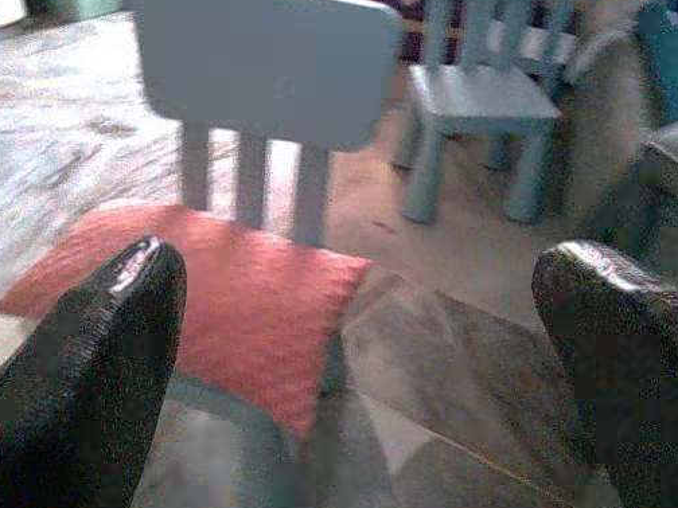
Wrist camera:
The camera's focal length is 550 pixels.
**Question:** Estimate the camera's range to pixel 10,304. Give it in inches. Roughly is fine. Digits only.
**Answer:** 27

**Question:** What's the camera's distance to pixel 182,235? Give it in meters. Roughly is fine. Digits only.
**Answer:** 0.71

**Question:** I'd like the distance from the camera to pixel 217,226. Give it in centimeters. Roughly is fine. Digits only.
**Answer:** 74

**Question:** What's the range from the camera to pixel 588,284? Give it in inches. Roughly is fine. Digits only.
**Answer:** 3

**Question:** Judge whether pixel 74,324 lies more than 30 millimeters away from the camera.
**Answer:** Yes.

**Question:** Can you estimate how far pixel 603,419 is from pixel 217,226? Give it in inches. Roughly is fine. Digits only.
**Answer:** 27

